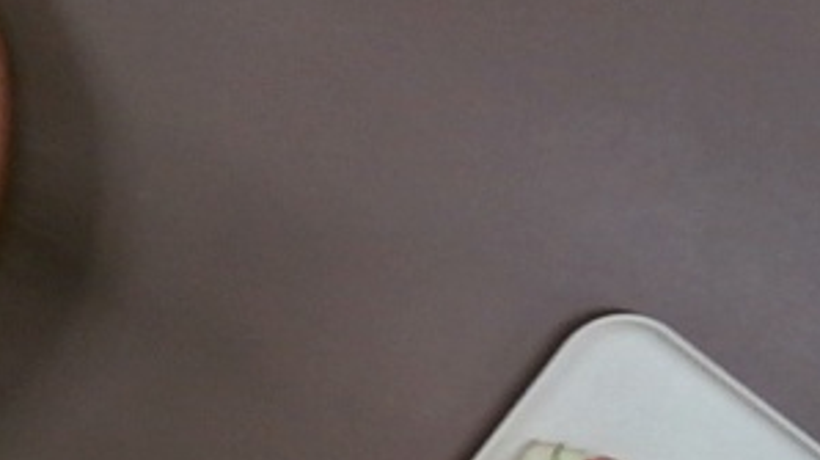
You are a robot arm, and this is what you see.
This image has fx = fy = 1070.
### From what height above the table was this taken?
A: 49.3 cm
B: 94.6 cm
A

